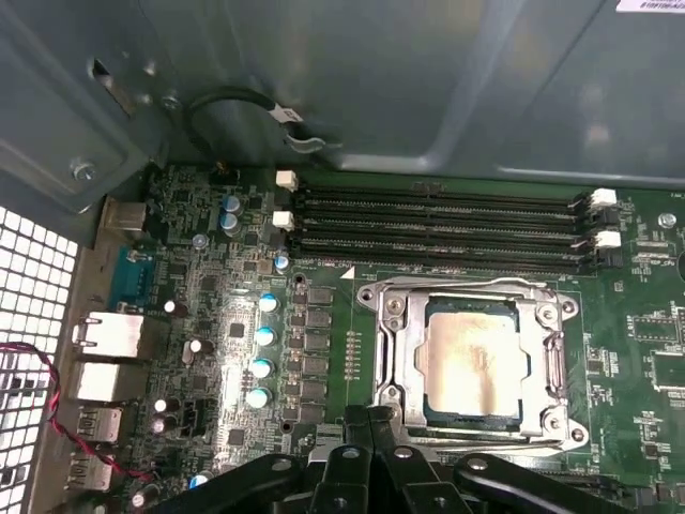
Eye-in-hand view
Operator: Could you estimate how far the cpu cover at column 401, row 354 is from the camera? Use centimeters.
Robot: Close to 19 centimeters.
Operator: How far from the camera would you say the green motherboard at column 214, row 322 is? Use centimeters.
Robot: Approximately 20 centimeters.
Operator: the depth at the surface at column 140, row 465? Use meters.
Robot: 0.18 meters, roughly.
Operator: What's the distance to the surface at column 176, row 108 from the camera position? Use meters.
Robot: About 0.17 meters.
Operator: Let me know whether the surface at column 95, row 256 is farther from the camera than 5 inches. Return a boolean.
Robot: True
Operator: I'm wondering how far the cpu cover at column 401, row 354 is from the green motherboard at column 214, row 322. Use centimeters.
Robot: approx 9 centimeters
